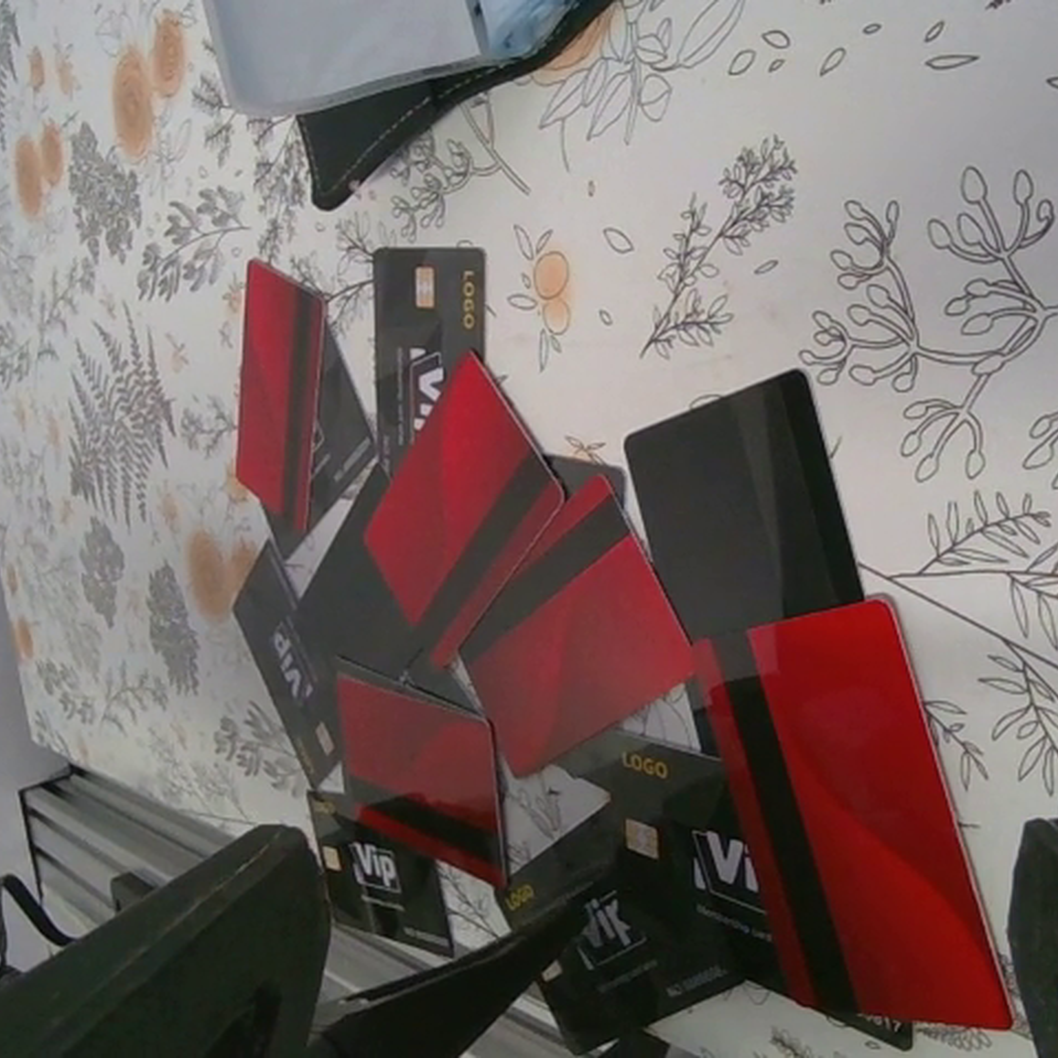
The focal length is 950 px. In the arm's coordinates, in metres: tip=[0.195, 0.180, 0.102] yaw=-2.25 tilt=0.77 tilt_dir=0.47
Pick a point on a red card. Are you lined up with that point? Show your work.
Red card: pixel (856, 794)
Going straight down, the gripper lands at: (1049, 663)
Error right in the picture ≈ -0.037 m
Error up in the picture ≈ -0.035 m
Picture right, in the arm's axes = (cos(yaw), sin(yaw)) = (cos(-2.25), sin(-2.25)) = (-0.628, -0.778)
Picture up, in the arm's axes = (-sin(yaw), cos(yaw)) = (0.778, -0.628)
Move = error right × picture right + error up × picture up = -0.037 × (-0.628, -0.778) + (-0.035) × (0.778, -0.628) = (-0.004, 0.051) m
New position = tip + move = (0.195, 0.180) + (-0.004, 0.051) = (0.191, 0.231) m
Length of the move = √((-0.004)² + 0.051²) = 0.051 m
Lined up (within 0.02 m)? 0.051 ≥ 0.02, so no
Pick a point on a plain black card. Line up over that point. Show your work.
Plain black card: pixel (737, 519)
Going straight down, the gripper lands at: (1049, 663)
Error right in the picture ≈ -0.068 m
Error up in the picture ≈ 0.020 m
Picture right, in the arm's axes = (cos(yaw), sin(yaw)) = (cos(-2.25), sin(-2.25)) = (-0.628, -0.778)
Picture up, in the arm's axes = (-sin(yaw), cos(yaw)) = (0.778, -0.628)
Move = error right × picture right + error up × picture up = -0.068 × (-0.628, -0.778) + 0.020 × (0.778, -0.628) = (0.058, 0.040) m
New position = tip + move = (0.195, 0.180) + (0.058, 0.040) = (0.253, 0.220) m
Length of the move = √(0.058² + 0.040²) = 0.070 m
Lined up before the move (within 0.02 m)? 0.070 ≥ 0.02, so no
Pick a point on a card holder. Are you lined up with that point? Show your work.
Card holder: pixel (404, 67)
Going straight down, the gripper lands at: (1049, 663)
Error right in the picture ≈ -0.143 m
Error up in the picture ≈ 0.123 m
Picture right, in the arm's axes = (cos(yaw), sin(yaw)) = (cos(-2.25), sin(-2.25)) = (-0.628, -0.778)
Picture up, in the arm's axes = (-sin(yaw), cos(yaw)) = (0.778, -0.628)
Move = error right × picture right + error up × picture up = -0.143 × (-0.628, -0.778) + 0.123 × (0.778, -0.628) = (0.185, 0.034) m
New position = tip + move = (0.195, 0.180) + (0.185, 0.034) = (0.380, 0.214) m
Length of the move = √(0.185² + 0.034²) = 0.188 m
Lined up (within 0.02 m)? 0.188 ≥ 0.02, so no
